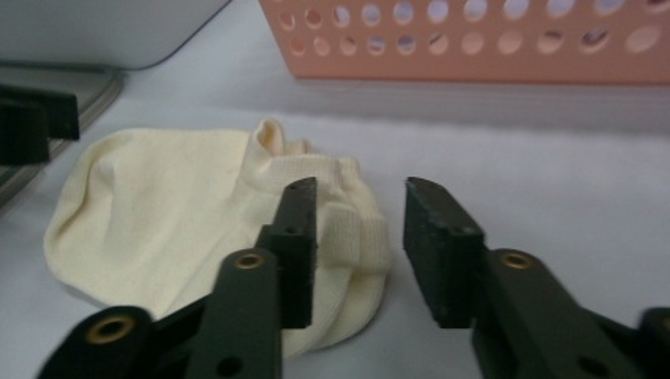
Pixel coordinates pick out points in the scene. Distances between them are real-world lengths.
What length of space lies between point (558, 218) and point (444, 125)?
0.061 metres

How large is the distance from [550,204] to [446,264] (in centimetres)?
7.3

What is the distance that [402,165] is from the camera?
0.147 meters

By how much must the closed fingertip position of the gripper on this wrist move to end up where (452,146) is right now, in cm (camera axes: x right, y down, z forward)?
(4.2, -2.5, 3.5)

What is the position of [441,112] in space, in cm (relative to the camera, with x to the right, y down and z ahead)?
(5.0, -3.6, 16.0)

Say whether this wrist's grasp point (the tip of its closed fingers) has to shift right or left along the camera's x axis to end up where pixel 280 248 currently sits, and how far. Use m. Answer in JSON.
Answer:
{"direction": "left", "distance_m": 0.020}

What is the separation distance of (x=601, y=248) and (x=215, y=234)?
129 mm

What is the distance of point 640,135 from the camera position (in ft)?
0.419

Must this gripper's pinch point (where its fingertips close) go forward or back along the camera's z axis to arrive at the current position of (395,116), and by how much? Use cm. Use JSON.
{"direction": "forward", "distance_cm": 5.4}

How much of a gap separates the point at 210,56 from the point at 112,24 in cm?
6.5

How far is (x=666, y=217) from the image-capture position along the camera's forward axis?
0.108 m

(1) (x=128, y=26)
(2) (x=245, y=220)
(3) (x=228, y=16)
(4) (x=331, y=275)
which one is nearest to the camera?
(4) (x=331, y=275)

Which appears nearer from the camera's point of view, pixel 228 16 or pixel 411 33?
pixel 411 33

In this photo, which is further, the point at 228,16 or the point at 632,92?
the point at 228,16

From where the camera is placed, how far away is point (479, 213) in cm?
12.4

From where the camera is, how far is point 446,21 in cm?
14.7

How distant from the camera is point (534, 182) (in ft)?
0.415

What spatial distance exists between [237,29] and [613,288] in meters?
0.283

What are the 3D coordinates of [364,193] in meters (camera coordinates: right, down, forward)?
(0.010, 0.001, 0.112)

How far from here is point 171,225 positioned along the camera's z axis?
0.447ft

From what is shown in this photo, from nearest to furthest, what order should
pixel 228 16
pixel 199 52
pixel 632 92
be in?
pixel 632 92
pixel 199 52
pixel 228 16

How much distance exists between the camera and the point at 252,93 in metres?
0.210

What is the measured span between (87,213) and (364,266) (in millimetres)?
131

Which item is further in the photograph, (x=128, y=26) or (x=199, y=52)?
(x=199, y=52)

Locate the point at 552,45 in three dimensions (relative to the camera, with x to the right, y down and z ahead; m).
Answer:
(0.089, -0.059, 0.139)

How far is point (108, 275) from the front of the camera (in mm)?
130

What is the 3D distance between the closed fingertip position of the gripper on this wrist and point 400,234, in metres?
0.016
